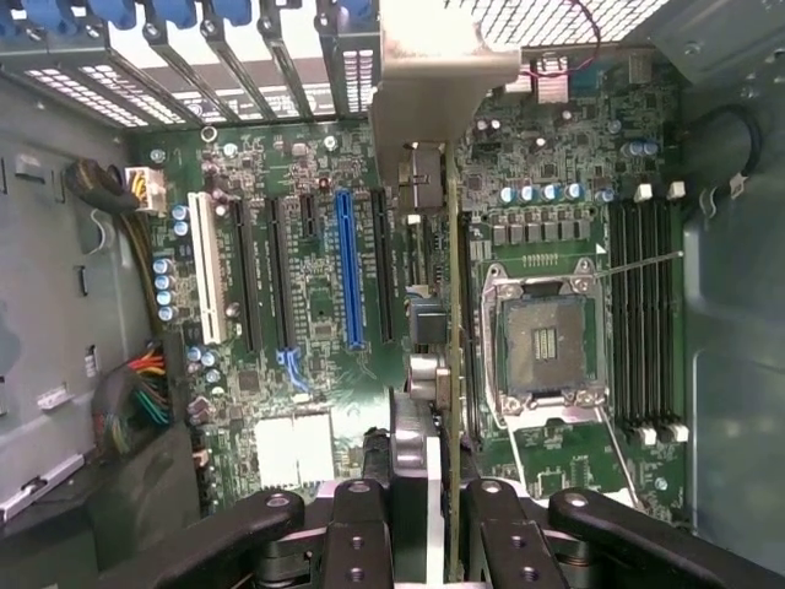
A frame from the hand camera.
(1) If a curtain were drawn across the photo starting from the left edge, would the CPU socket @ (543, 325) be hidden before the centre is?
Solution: no
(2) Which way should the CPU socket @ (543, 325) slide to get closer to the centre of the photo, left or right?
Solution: left
